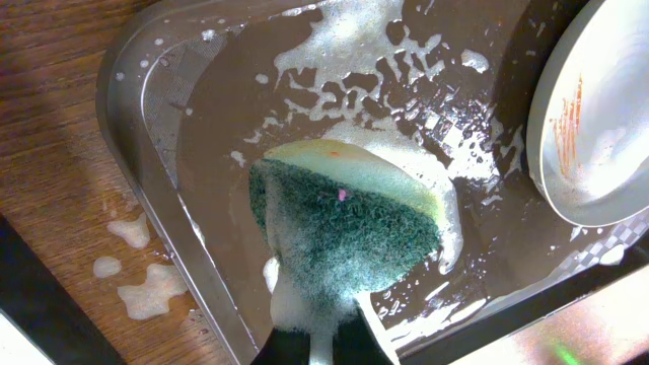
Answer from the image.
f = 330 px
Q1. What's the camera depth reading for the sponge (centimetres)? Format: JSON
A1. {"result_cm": 8.0}

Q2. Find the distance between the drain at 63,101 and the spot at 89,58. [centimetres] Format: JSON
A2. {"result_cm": null}

